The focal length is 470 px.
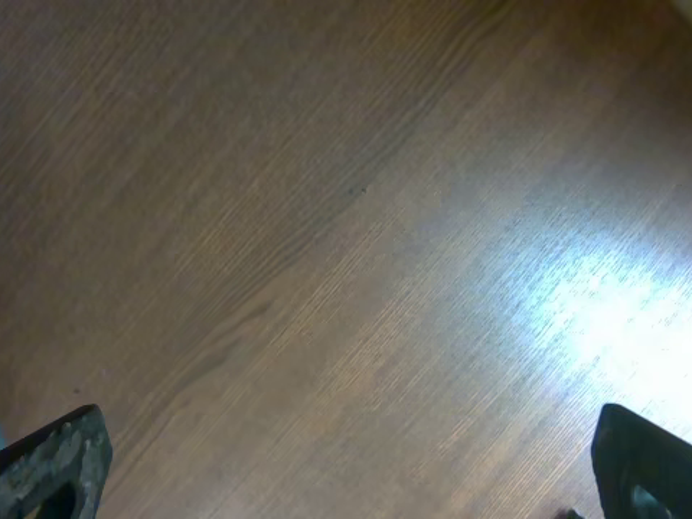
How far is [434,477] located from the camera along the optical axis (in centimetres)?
38.5

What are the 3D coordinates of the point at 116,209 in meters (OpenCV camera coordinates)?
(-0.164, -0.036, 0.335)

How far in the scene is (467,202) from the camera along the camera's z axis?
0.358m

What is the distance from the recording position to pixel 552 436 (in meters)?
0.390

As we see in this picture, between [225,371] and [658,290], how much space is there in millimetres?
357

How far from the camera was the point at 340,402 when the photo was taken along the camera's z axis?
14.51 inches

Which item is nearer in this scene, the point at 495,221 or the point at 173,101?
the point at 173,101

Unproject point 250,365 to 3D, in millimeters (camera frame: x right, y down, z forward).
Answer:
(-73, 81, 358)

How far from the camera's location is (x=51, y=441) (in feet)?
0.256

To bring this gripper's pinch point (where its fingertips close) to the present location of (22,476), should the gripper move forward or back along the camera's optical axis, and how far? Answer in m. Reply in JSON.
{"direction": "back", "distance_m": 0.023}

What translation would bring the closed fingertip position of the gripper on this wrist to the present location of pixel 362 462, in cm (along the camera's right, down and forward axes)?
(1.2, 12.9, 28.2)

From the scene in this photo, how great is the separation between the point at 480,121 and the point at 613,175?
0.386ft

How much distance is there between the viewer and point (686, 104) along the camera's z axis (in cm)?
36.4

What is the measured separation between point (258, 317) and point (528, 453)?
0.827 feet

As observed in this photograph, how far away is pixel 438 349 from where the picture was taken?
1.215 feet

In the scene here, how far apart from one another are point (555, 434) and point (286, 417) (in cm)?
22.6

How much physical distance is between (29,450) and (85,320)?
0.303 meters

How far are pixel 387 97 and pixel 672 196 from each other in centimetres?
24.7

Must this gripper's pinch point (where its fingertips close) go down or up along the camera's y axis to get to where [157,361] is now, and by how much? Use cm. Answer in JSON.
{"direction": "down", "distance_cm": 4.1}

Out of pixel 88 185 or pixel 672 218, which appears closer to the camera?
pixel 88 185

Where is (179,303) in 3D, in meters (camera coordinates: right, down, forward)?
(-0.123, 0.032, 0.348)

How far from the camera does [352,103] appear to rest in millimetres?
341

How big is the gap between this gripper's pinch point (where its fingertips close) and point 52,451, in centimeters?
5.3

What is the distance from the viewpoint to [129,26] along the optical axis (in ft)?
1.052
